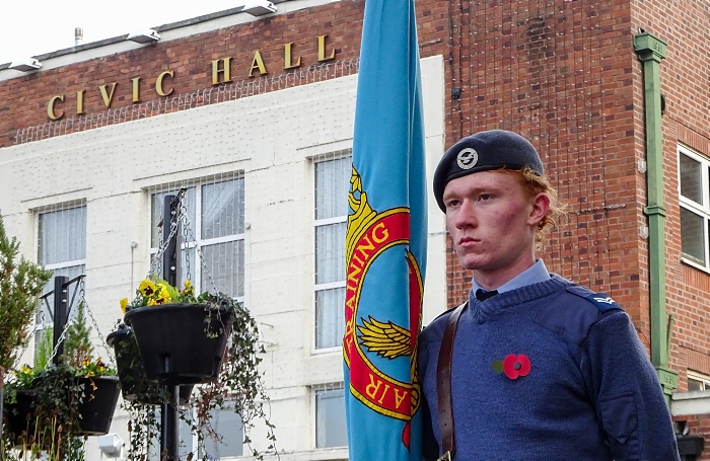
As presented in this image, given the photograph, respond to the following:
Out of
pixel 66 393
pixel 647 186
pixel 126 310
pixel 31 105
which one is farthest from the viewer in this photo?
pixel 31 105

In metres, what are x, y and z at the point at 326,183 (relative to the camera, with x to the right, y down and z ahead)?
(-0.34, -0.54, 17.08)

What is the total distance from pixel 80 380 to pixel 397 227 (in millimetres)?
6518

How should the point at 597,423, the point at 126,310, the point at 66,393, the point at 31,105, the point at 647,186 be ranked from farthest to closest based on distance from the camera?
1. the point at 31,105
2. the point at 647,186
3. the point at 66,393
4. the point at 126,310
5. the point at 597,423

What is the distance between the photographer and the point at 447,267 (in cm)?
1595

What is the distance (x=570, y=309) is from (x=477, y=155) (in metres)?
0.47

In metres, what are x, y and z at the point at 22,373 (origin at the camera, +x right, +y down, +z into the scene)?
(-2.29, 0.99, 10.09)

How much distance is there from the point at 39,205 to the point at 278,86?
381cm

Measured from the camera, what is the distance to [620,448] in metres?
3.46

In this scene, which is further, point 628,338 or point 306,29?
point 306,29

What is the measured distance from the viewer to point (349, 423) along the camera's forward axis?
3986mm

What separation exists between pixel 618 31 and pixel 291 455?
19.5ft

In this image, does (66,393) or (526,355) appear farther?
(66,393)

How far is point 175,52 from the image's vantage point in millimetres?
18312

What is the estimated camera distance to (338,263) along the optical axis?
1686 cm

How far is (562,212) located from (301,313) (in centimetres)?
1305

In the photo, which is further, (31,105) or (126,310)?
(31,105)

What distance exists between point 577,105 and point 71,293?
6.82 meters

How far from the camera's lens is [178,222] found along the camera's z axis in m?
8.62

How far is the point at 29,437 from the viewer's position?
9.82 meters

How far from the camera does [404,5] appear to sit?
14.1ft

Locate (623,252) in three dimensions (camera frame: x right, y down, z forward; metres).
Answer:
(2.81, 0.23, 15.33)

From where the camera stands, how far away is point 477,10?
16594mm
